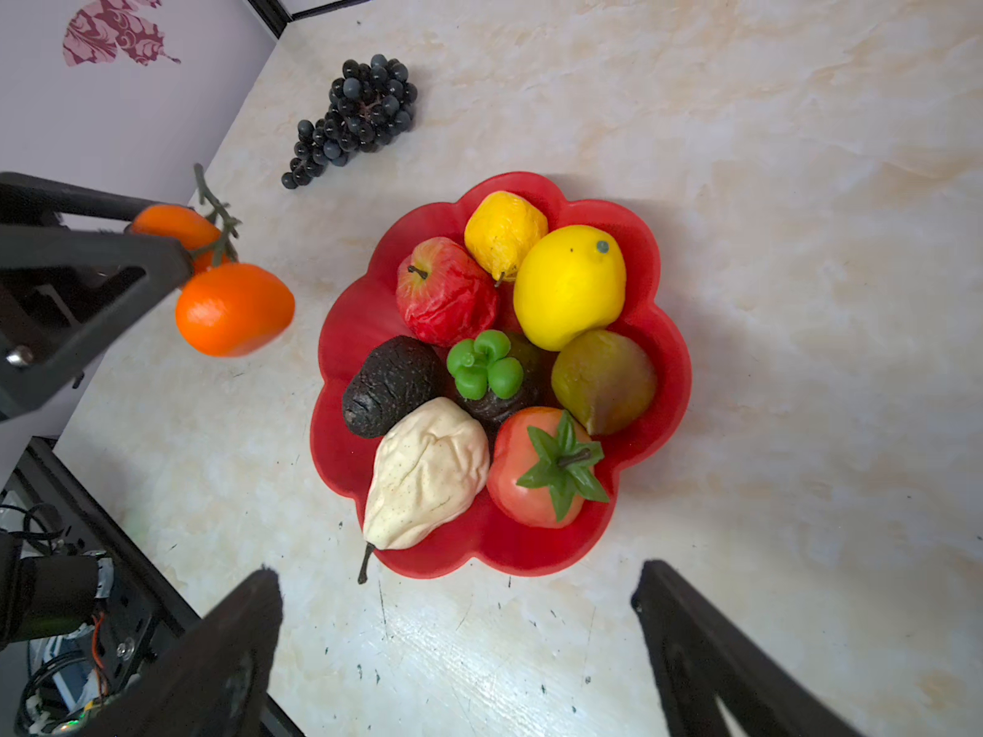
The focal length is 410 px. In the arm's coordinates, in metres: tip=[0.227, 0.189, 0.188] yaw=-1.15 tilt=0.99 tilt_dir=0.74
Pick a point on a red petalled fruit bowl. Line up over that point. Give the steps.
Red petalled fruit bowl: at (525, 551)
Spot straight below the gripper: (593, 581)
Gap right in the picture ≈ -0.026 m
Gap up in the picture ≈ 0.013 m
Picture right, in the arm's axes = (cos(yaw), sin(yaw)) = (cos(-1.15), sin(-1.15)) = (0.408, -0.913)
Picture up, in the arm's axes = (-sin(yaw), cos(yaw)) = (0.913, 0.408)
Move = gap right × picture right + gap up × picture up = -0.026 × (0.408, -0.913) + 0.013 × (0.913, 0.408) = (0.001, 0.029) m
New position = tip + move = (0.227, 0.189) + (0.001, 0.029) = (0.228, 0.218) m
Length of the move = √(0.001² + 0.029²) = 0.029 m
Lined up before the move (within 0.02 m)? 0.029 ≥ 0.02, so no
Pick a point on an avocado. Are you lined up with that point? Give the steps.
Avocado: at (402, 375)
Spot straight below the gripper: (593, 581)
Gap right in the picture ≈ -0.097 m
Gap up in the picture ≈ 0.111 m
Picture right, in the arm's axes = (cos(yaw), sin(yaw)) = (cos(-1.15), sin(-1.15)) = (0.408, -0.913)
Picture up, in the arm's axes = (-sin(yaw), cos(yaw)) = (0.913, 0.408)
Move = gap right × picture right + gap up × picture up = -0.097 × (0.408, -0.913) + 0.111 × (0.913, 0.408) = (0.062, 0.134) m
New position = tip + move = (0.227, 0.189) + (0.062, 0.134) = (0.289, 0.323) m
Length of the move = √(0.062² + 0.134²) = 0.148 m
Lined up (within 0.02 m)? 0.148 ≥ 0.02, so no
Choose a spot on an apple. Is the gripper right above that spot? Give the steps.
Apple: at (447, 298)
Spot straight below the gripper: (593, 581)
Gap right in the picture ≈ -0.062 m
Gap up in the picture ≈ 0.155 m
Picture right, in the arm's axes = (cos(yaw), sin(yaw)) = (cos(-1.15), sin(-1.15)) = (0.408, -0.913)
Picture up, in the arm's axes = (-sin(yaw), cos(yaw)) = (0.913, 0.408)
Move = gap right × picture right + gap up × picture up = -0.062 × (0.408, -0.913) + 0.155 × (0.913, 0.408) = (0.116, 0.120) m
New position = tip + move = (0.227, 0.189) + (0.116, 0.120) = (0.343, 0.309) m
Length of the move = √(0.116² + 0.120²) = 0.167 m
Lined up (within 0.02 m)? 0.167 ≥ 0.02, so no
